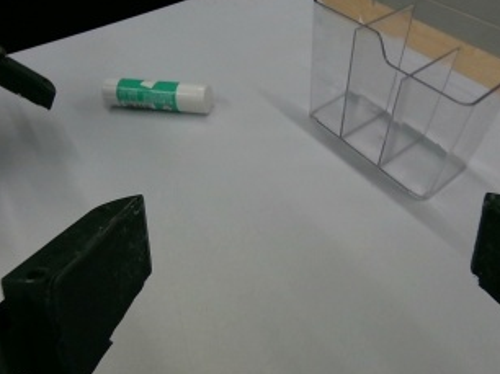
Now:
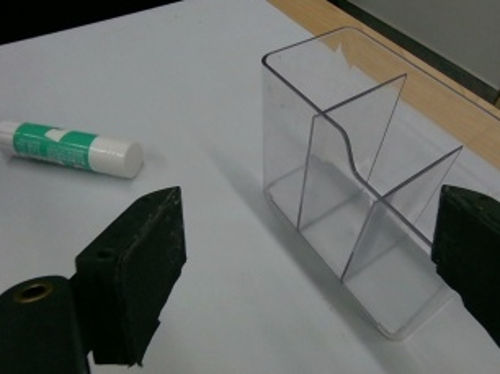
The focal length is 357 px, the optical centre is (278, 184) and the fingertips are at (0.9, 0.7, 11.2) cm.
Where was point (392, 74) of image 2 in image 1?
[404, 3]
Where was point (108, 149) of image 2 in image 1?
[190, 92]
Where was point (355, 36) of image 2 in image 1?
out of view
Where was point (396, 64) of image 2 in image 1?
out of view
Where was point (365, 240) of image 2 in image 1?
[392, 138]
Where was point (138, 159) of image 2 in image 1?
[210, 101]
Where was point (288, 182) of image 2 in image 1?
[330, 108]
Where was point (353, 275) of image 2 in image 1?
[387, 161]
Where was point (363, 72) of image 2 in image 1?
[384, 5]
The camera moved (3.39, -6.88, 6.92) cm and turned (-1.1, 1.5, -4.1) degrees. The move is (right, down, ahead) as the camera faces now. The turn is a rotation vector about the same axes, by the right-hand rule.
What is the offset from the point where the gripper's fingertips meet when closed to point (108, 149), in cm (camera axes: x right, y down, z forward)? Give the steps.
In image 1: (190, 92)
Lens distortion: small
With the camera's turn undone = (190, 92) rotated by (1.1, -1.5, 4.1) degrees = (187, 78)
Shift in x = 187 − 108 = 79 px
Pixels from centre = 187 − 278 = -91 px
Depth = (focal length × move right − pixels from centre × move ahead) / shift = (357 × 3.39 − (-91) × 6.92) / 79 = (1210.23 − (-629.72)) / 79 = 1839.95 / 79 = 23.3 cm
Right of the camera = (x − centre x) × depth / focal length = (108 − 278) × 23.3 / 357 = -11.1 cm
Down from the camera = (y − centre y) × depth / focal length = (149 − 184) × 23.3 / 357 = -2.3 cm
From the fingertips = (right, down, depth) − fingertips = (-11.1, -2.3, 23.3) − (0.9, 0.7, 11.2) = (-12.0, -3.0, 12.1) cm
Would closing now pinch that exact spot? no
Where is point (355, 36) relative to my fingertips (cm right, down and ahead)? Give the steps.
In image 1: out of view, so can't triangulate
Depth by eye ≈ 19.2 cm
Right of the camera = (x − centre x) × depth / focal length = (355 − 278) × 19.2 / 357 = 4.1 cm
Down from the camera = (y − centre y) × depth / focal length = (36 − 184) × 19.2 / 357 = -8.0 cm
From the fingertips = (right, down, depth) − fingertips = (4.1, -8.0, 19.2) − (0.9, 0.7, 11.2) = (3.2, -8.7, 8.0) cm
Would closing now pinch that exact spot? no
